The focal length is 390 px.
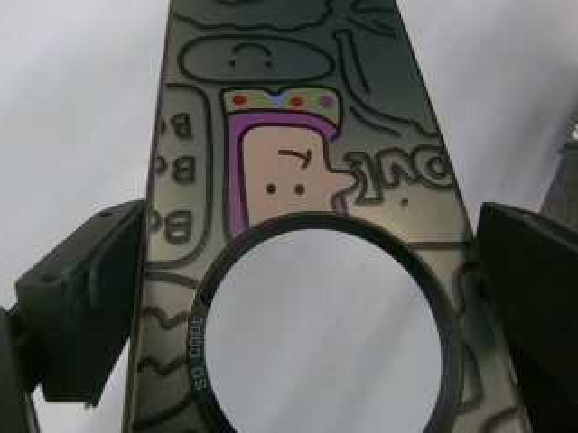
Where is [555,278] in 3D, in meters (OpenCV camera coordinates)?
(0.048, 0.011, 0.072)

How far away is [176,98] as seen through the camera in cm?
9.4

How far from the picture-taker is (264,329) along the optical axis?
225 millimetres

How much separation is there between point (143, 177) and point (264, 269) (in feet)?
0.285

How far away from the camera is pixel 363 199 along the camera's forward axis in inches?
3.46

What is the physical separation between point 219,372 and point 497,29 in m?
0.329

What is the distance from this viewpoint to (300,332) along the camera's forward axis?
0.232 m

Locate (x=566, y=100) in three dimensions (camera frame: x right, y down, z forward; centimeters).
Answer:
(22.8, -9.6, 33.2)

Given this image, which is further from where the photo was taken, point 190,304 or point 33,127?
point 33,127

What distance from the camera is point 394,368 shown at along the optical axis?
0.249 metres

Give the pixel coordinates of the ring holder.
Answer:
[326, 325]

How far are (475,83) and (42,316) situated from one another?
0.325 metres

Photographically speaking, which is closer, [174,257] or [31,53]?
[174,257]

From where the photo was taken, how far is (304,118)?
96mm

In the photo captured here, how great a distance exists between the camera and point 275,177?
86 mm

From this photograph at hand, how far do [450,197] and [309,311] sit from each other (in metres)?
0.158

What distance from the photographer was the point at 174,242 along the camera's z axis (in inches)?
3.06

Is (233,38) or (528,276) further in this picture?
(233,38)
